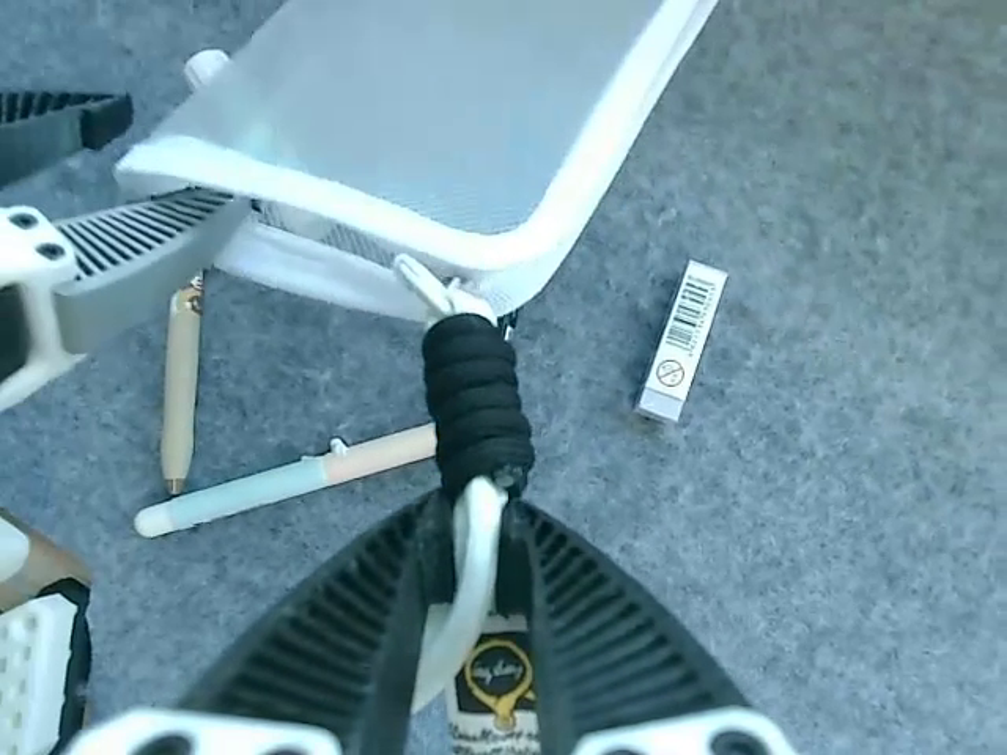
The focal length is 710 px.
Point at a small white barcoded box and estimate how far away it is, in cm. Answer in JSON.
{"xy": [680, 345], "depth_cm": 26.3}
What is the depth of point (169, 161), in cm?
19.8
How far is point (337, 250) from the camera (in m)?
0.191
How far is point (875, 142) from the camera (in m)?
0.293
